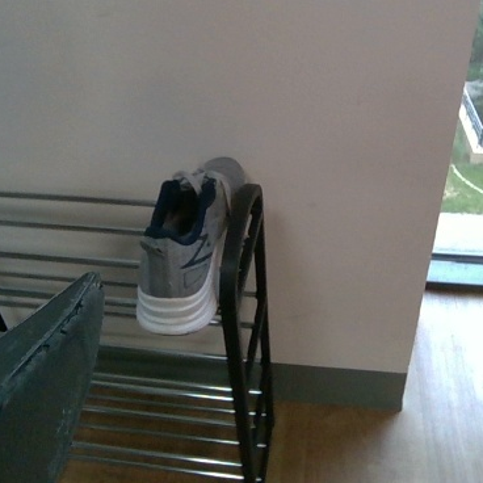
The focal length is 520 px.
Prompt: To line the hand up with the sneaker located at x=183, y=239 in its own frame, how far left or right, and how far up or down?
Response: 10.3 cm left, then 24.2 cm down

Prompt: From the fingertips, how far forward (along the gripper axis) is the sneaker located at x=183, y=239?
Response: 33.5 cm

